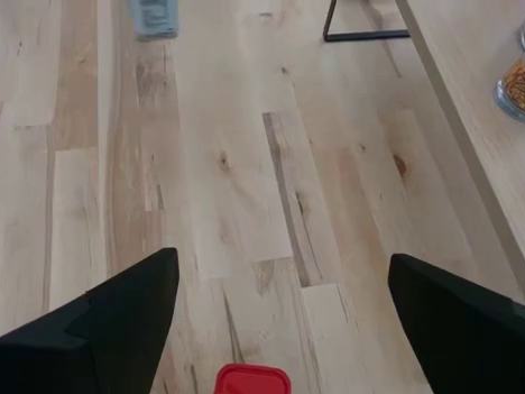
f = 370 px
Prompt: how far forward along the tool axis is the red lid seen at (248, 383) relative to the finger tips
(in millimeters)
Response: 77

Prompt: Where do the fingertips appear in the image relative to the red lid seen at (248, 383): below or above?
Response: above

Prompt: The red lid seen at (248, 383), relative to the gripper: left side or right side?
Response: left

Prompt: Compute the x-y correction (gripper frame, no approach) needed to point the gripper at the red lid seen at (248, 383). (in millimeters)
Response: 13 left, 127 down

